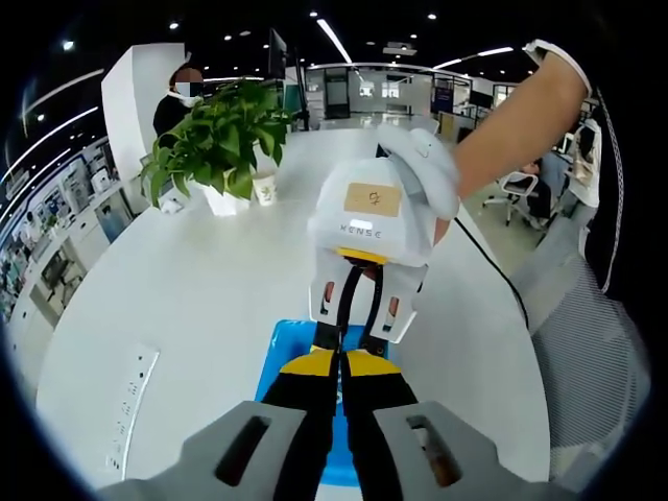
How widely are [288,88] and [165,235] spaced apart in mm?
1334

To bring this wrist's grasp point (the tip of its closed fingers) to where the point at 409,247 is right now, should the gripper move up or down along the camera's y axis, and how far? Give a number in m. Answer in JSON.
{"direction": "up", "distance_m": 0.061}

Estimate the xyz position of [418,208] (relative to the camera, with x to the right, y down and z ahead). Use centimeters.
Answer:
(4.3, -2.3, 11.1)

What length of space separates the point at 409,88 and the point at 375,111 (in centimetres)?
117.6

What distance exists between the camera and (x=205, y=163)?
0.361 metres

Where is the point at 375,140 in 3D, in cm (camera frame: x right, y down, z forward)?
(21.0, -62.7, 111.4)

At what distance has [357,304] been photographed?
12.14 inches

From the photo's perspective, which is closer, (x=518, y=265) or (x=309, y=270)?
(x=309, y=270)

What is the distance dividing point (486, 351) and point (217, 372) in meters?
0.359

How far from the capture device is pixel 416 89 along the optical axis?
4243mm

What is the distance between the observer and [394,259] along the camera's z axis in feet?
0.351

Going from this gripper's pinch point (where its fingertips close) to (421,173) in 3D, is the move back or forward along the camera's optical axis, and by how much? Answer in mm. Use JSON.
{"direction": "back", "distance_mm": 19}

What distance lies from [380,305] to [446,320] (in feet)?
0.571

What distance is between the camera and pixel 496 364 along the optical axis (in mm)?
206

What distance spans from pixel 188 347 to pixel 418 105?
20.533 ft

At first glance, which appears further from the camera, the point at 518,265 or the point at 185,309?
the point at 518,265

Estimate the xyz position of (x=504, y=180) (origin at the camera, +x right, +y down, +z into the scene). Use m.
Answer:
(1.538, -0.664, 1.522)

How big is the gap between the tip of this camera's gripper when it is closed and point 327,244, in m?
0.063

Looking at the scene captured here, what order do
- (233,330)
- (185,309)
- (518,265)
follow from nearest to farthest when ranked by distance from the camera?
1. (233,330)
2. (185,309)
3. (518,265)

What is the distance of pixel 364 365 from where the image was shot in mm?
90

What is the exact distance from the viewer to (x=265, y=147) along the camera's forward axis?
439mm

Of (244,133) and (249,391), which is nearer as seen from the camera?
(249,391)

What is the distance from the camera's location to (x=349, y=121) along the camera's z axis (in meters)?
4.998

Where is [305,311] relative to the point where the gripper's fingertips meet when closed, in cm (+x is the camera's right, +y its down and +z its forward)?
(-5.0, 2.6, 18.7)

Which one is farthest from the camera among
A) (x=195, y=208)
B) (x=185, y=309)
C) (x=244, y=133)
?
(x=195, y=208)

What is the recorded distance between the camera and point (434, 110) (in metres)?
4.301

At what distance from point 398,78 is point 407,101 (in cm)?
69.7
